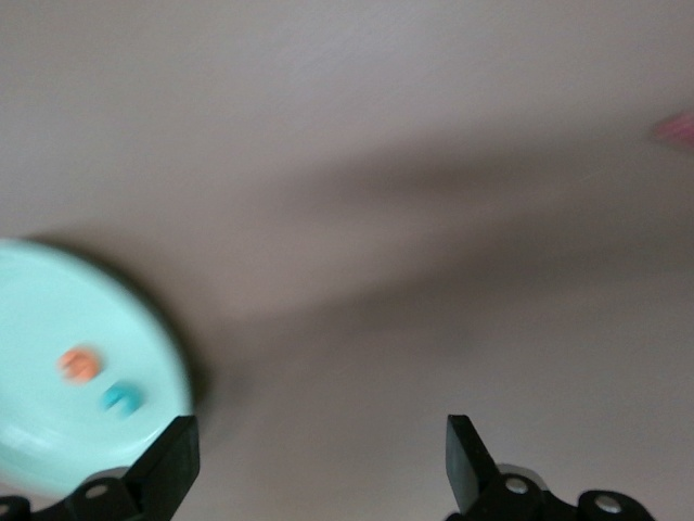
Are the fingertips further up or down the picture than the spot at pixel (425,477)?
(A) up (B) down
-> A
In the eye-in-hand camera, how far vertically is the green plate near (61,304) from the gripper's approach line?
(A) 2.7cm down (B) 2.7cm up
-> B
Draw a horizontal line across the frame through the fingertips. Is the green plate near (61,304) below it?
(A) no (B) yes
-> A
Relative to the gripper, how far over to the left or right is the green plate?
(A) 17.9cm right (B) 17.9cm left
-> B
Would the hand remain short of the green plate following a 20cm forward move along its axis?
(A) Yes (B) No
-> B
